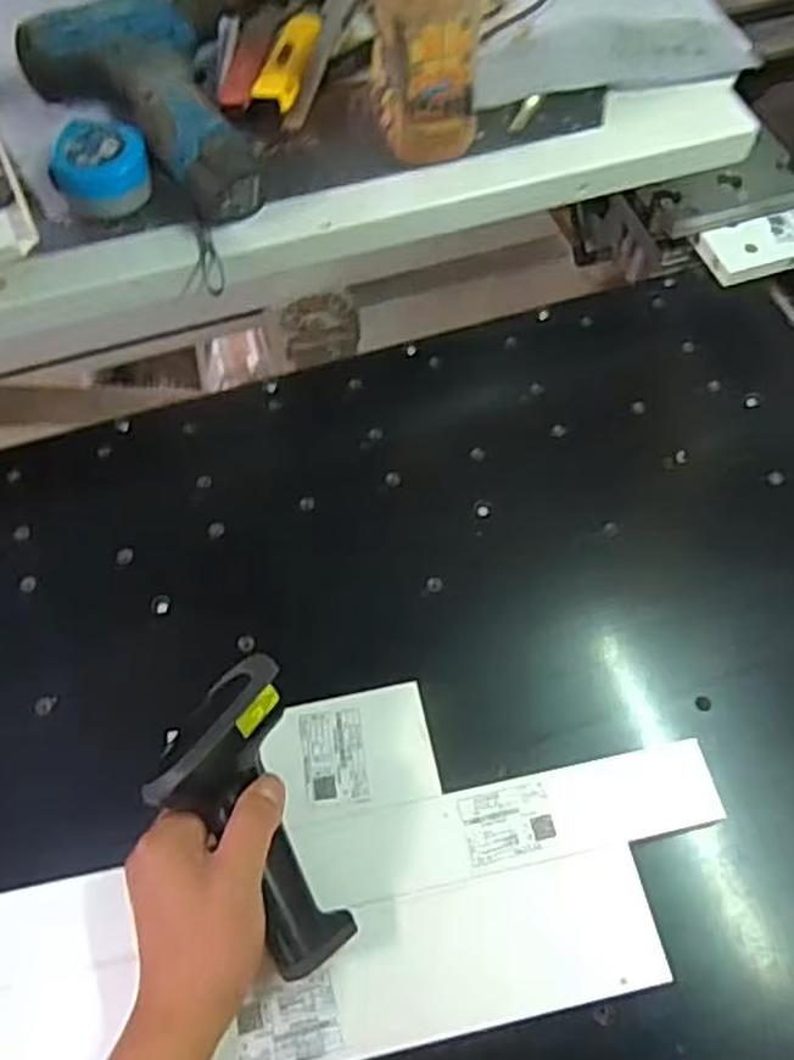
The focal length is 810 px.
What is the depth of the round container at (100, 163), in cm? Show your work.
Endpoints: (48, 169), (151, 169)
Real size ≈ 7.4 cm
Apparent size = 151 - 48 = 103 px
Distance = focal length · real size / apparent size = 810 · 7.4 / 103 = 58.2 cm
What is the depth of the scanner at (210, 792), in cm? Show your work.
Endpoints: (212, 686), (301, 980)
Real size ≈ 17.0 cm
Apparent size = √((301 - 212)² + (980 - 686)²) = 307 px
Distance = focal length · real size / apparent size = 810 · 17.0 / 307 = 44.9 cm
